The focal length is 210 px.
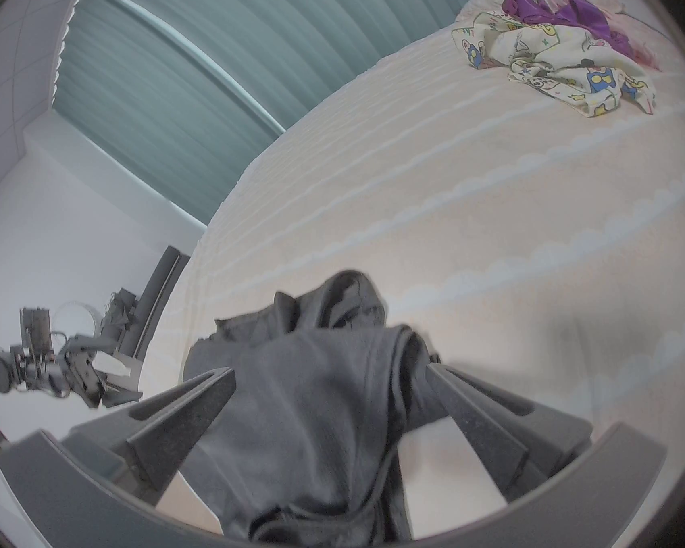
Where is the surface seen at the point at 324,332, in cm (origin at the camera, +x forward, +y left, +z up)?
(13.7, 1.2, -3.9)

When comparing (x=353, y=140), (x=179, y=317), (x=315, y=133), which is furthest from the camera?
(x=315, y=133)

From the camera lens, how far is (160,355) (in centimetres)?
45.0

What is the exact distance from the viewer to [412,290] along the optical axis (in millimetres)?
139

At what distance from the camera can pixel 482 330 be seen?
0.101m

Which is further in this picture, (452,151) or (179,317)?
(179,317)

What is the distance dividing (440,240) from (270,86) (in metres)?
1.588

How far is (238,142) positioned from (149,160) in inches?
41.08

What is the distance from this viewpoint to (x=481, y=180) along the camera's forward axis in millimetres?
141

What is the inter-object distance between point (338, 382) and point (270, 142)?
1751mm

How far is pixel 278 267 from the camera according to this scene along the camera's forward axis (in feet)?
0.860

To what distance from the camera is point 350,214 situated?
22.5 cm

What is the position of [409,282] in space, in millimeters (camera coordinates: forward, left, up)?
(143, -47, -6)

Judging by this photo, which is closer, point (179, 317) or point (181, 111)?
point (179, 317)

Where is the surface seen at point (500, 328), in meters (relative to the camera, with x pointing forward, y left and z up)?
(0.095, -0.084, -0.029)

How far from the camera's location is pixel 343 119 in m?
0.452

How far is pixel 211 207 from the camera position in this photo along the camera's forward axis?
1894mm

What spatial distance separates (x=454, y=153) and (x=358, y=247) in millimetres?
133

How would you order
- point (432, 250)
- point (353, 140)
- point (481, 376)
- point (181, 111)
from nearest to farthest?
point (481, 376)
point (432, 250)
point (353, 140)
point (181, 111)

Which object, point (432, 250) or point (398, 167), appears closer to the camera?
point (432, 250)

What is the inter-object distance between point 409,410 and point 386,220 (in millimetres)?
149

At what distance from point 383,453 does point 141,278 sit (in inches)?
99.06

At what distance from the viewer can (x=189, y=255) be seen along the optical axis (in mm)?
1919
